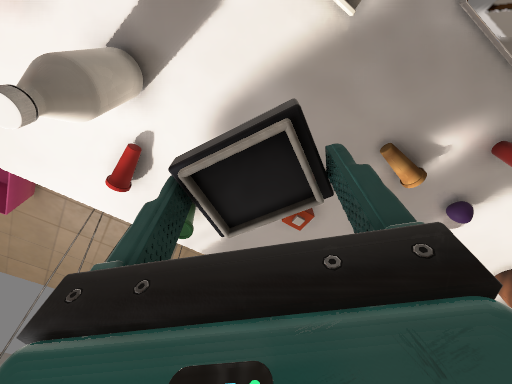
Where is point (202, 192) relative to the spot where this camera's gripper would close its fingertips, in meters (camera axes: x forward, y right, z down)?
(-0.013, -0.031, 0.013)

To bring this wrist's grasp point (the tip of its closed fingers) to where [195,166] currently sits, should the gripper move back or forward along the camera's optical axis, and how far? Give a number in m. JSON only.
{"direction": "back", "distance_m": 0.027}

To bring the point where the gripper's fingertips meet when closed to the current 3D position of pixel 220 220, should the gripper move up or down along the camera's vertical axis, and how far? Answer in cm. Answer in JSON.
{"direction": "down", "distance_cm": 3.0}

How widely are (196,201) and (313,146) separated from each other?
0.076 metres

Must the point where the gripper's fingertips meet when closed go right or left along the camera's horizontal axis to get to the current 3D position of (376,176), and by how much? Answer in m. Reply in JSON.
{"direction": "right", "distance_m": 0.053}

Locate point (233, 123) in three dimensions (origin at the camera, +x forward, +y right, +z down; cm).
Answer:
(41.6, -3.9, -12.0)

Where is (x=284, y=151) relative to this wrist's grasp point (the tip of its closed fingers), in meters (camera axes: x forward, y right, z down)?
(-0.025, 0.016, -0.009)

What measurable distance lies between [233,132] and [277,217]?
5.6 cm

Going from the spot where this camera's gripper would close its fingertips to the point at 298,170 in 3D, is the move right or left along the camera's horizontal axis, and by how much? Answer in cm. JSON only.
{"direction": "right", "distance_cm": 2.4}

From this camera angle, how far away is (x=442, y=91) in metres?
0.385

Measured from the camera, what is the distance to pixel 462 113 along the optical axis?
40.4cm

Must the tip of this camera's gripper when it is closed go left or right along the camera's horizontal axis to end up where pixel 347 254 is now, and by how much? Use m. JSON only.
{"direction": "right", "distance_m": 0.023}

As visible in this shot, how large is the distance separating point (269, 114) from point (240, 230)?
72 mm

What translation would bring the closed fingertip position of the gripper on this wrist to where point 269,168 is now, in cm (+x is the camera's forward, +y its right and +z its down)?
(-2.0, 0.8, -0.1)

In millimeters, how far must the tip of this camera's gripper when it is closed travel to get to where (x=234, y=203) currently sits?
24

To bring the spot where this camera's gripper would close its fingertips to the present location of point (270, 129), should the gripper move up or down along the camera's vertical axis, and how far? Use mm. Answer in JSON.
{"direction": "up", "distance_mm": 18}

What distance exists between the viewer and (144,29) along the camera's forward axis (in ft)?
1.122

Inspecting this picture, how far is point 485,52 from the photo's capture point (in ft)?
1.164

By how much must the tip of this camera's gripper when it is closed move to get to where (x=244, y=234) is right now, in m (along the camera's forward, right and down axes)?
(0.411, -0.027, 0.113)

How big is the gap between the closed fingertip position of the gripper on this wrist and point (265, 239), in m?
0.438
